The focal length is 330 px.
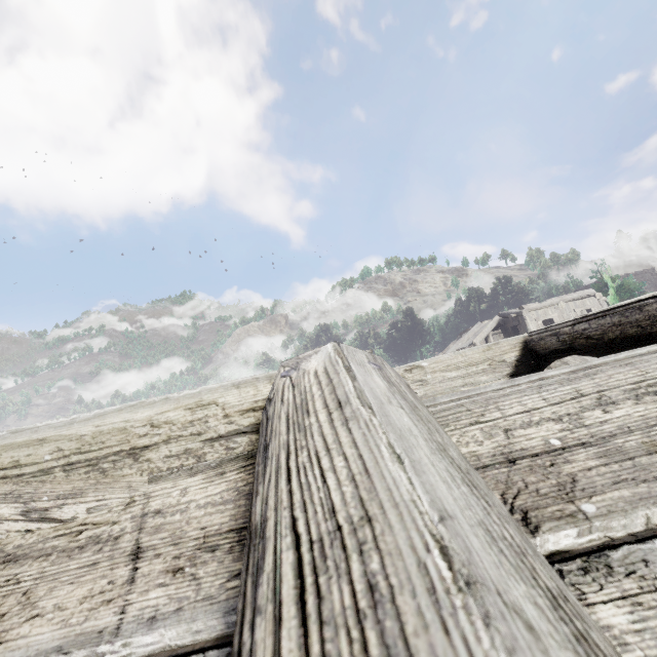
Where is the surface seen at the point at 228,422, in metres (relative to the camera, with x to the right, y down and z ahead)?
(-0.36, 0.34, 1.19)

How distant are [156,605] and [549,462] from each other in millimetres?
993

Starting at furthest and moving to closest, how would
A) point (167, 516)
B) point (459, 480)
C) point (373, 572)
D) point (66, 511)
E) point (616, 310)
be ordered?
point (616, 310) > point (66, 511) > point (167, 516) > point (459, 480) > point (373, 572)

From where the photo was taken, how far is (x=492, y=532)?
0.45 meters

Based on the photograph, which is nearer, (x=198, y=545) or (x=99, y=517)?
(x=198, y=545)

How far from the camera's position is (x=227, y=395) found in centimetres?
121

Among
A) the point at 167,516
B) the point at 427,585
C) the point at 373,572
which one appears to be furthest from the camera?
the point at 167,516

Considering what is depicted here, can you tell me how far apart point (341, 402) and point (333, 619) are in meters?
0.41

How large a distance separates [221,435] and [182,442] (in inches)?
5.5

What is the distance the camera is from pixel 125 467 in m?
1.16

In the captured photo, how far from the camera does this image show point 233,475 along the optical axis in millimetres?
1058

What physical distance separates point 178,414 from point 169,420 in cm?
4

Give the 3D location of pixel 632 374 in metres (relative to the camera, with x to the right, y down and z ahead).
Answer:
(1.03, 0.15, 1.11)

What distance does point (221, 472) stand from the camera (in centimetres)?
108

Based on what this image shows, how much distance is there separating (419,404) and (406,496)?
404 mm

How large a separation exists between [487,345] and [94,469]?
3654 millimetres

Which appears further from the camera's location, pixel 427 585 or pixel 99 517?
pixel 99 517

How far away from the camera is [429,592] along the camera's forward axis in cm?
34

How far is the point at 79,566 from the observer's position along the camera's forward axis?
2.82 ft

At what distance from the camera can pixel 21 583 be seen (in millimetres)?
847

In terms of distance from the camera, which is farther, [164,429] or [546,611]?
[164,429]

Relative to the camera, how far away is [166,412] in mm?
1197

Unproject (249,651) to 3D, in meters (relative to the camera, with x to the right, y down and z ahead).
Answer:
(-0.10, 0.42, 0.43)
